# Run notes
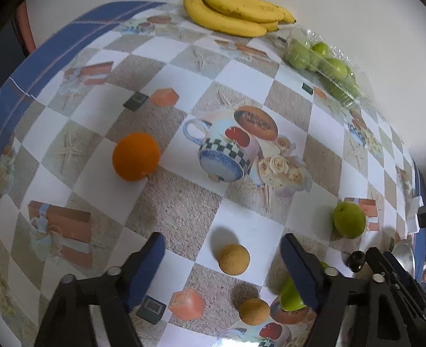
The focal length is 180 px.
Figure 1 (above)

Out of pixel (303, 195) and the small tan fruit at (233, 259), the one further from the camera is pixel (303, 195).
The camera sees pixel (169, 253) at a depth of 13.2cm.
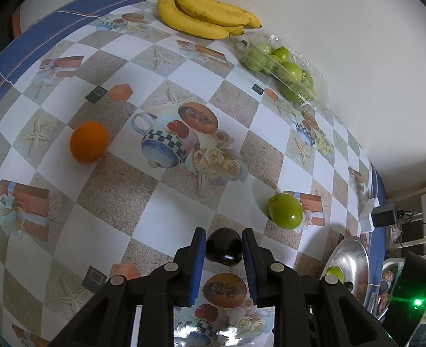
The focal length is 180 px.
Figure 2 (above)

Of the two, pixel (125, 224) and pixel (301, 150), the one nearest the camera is pixel (125, 224).
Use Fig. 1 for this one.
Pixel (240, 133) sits 18.0cm from the camera.
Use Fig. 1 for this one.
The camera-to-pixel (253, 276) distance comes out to 13.7cm.
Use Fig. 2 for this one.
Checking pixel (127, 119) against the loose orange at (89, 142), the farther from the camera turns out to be pixel (127, 119).
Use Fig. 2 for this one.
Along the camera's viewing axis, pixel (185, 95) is 21.5cm out.
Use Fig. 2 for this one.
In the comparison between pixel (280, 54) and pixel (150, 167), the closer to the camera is pixel (150, 167).
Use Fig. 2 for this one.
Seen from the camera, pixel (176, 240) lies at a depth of 16.1cm.
